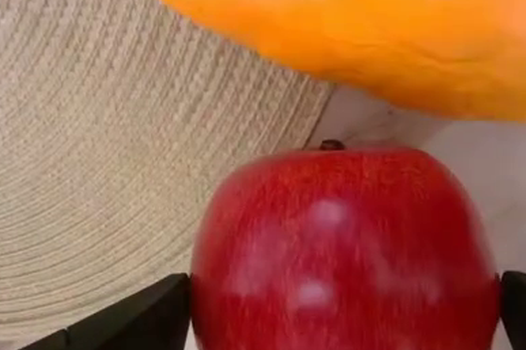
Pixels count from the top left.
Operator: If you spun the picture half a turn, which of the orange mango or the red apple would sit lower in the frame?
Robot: The orange mango
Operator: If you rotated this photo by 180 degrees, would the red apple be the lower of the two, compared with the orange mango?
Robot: No
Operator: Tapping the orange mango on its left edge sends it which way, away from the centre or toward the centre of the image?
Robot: Away from the centre
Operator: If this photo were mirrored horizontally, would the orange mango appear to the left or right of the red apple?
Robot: Left
